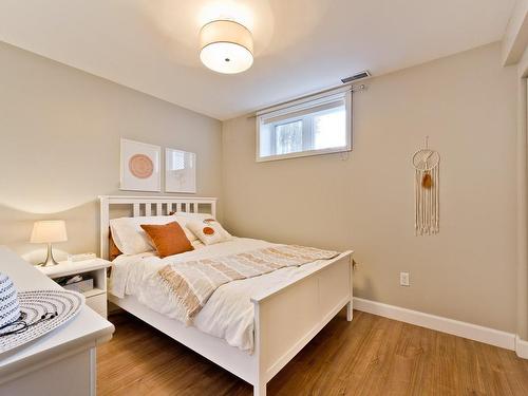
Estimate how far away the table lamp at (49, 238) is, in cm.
198.7
